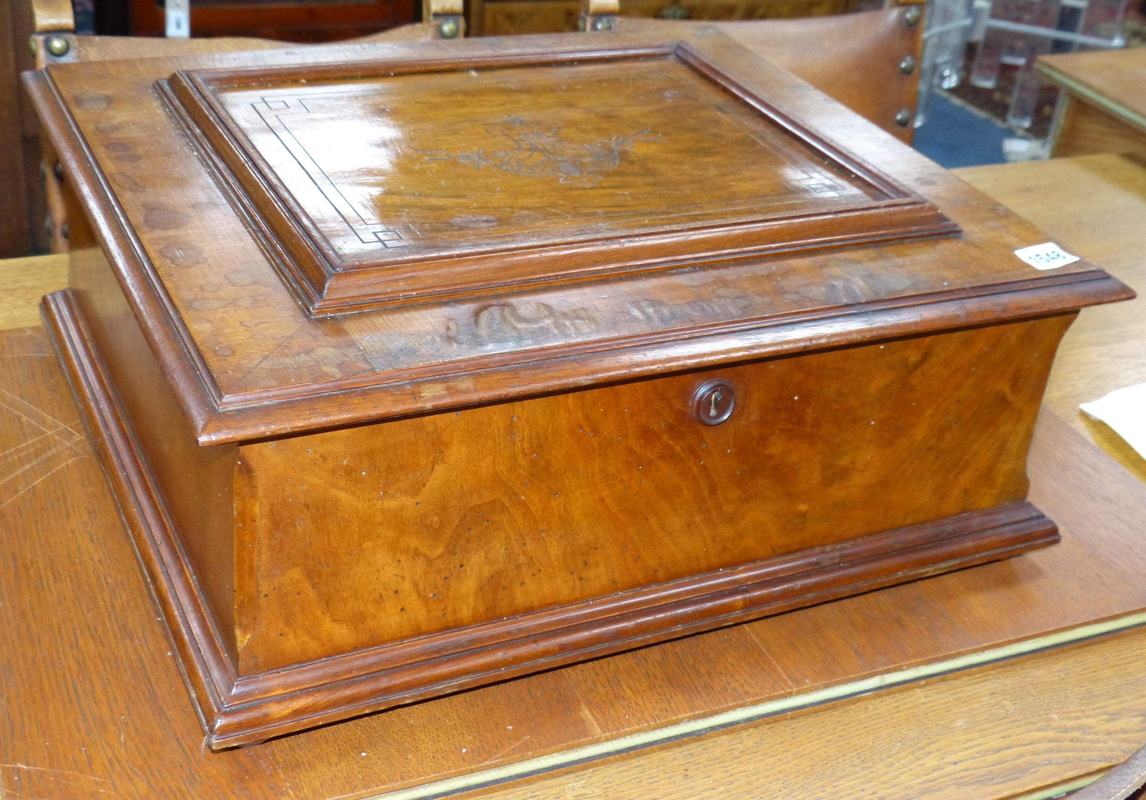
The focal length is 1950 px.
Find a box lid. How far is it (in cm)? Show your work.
Location: (510, 223)
Endpoints: (93, 215), (1120, 287)
Size in the image = √((1120 − 93)² + (287 − 215)²) = 1030 px
Real size ≈ 59.2 cm
Depth = focal length × real size / size in the image = 1950 × 59.2 / 1030 = 112.1 cm
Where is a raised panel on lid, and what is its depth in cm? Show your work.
Location: (522, 174)
Endpoints: (206, 151), (951, 226)
Size in the image = √((951 − 206)² + (226 − 151)²) = 749 px
Real size ≈ 45.1 cm
Depth = focal length × real size / size in the image = 1950 × 45.1 / 749 = 117.4 cm
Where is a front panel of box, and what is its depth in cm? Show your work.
Location: (626, 488)
Endpoints: (242, 568), (1038, 397)
Size in the image = √((1038 − 242)² + (568 − 397)²) = 814 px
Real size ≈ 44.9 cm
Depth = focal length × real size / size in the image = 1950 × 44.9 / 814 = 107.6 cm
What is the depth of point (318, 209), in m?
1.096
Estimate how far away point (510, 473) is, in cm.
104.1
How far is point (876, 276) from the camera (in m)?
1.105
